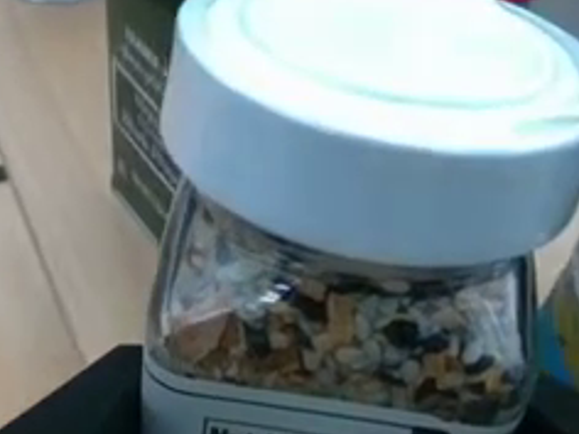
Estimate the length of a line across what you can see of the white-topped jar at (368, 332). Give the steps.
Actual span ≈ 4.0 cm
Opposite edges: (150, 317), (529, 344)
Span in the image = sqrt((529 - 150)^2 + (344 - 317)^2) = 380 px
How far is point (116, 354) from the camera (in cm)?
10.1
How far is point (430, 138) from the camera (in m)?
0.066
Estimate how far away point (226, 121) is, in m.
0.071
